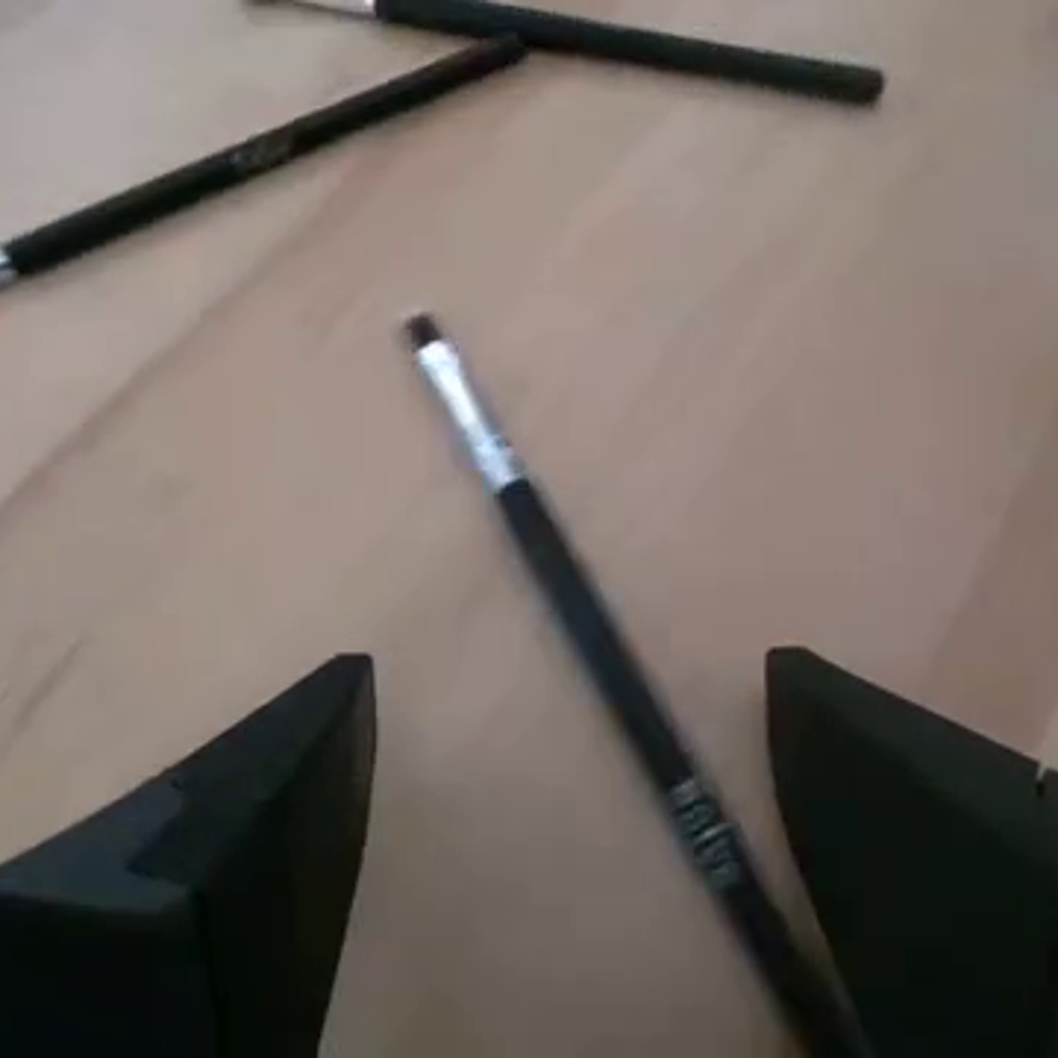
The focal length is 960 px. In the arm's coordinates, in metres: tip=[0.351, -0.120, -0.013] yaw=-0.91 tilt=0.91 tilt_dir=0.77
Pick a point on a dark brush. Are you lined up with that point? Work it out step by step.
Dark brush: pixel (568, 589)
Spot straight below the gripper: (577, 703)
Offset right in the image ≈ 0.000 m
Offset up in the image ≈ 0.013 m
Image right, in the arm's axes = (cos(yaw), sin(yaw)) = (cos(-0.91), sin(-0.91)) = (0.614, -0.790)
Image up, in the arm's axes = (-sin(yaw), cos(yaw)) = (0.790, 0.614)
Move = offset right * image right + offset up * image up = 0.000 * (0.614, -0.790) + 0.013 * (0.790, 0.614) = (0.010, 0.008) m
New position = tip + move = (0.351, -0.120) + (0.010, 0.008) = (0.361, -0.112) m
Length of the move = sqrt(0.010^2 + 0.008^2) = 0.013 m
Lined up (within 0.02 m)? 0.013 < 0.02, so yes
